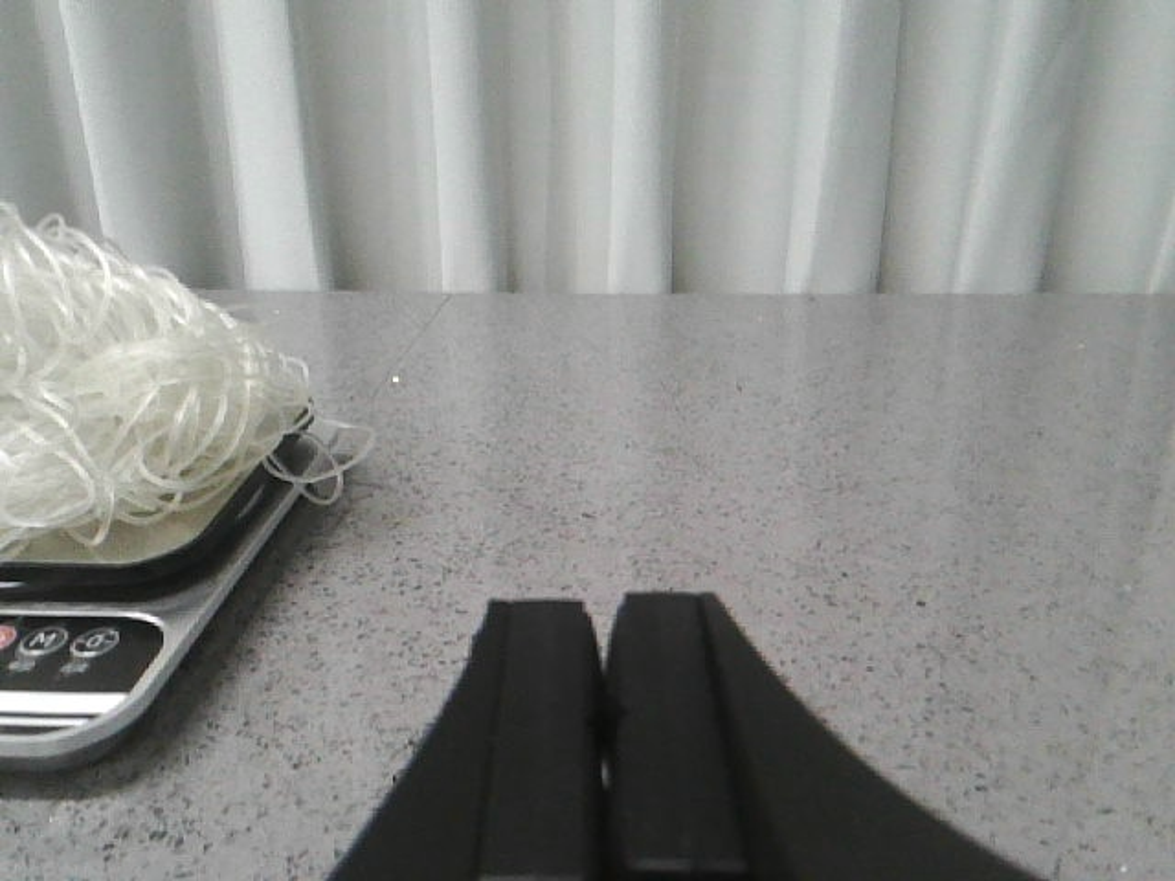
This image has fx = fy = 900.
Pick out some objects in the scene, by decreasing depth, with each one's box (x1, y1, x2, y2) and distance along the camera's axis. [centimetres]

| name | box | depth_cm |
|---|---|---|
| white curtain | [0, 0, 1175, 292] | 69.2 |
| white noodle bundle | [0, 202, 312, 560] | 28.6 |
| silver kitchen scale | [0, 431, 336, 769] | 25.7 |

